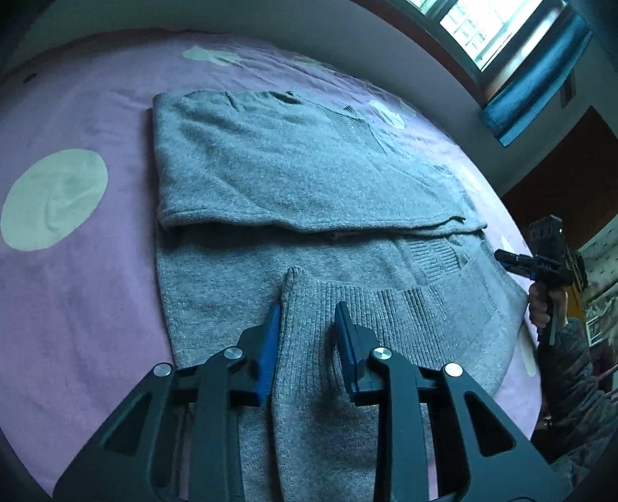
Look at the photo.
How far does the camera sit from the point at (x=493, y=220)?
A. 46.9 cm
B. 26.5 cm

A.

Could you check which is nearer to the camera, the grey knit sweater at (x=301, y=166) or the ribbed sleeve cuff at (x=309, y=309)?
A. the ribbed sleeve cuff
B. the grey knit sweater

A.

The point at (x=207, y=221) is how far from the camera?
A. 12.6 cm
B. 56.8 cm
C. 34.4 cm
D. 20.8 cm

A.

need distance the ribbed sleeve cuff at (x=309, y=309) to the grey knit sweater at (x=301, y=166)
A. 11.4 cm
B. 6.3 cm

A.

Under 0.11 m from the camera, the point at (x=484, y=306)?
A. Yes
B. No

B.

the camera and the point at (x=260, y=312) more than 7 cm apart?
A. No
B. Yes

B.

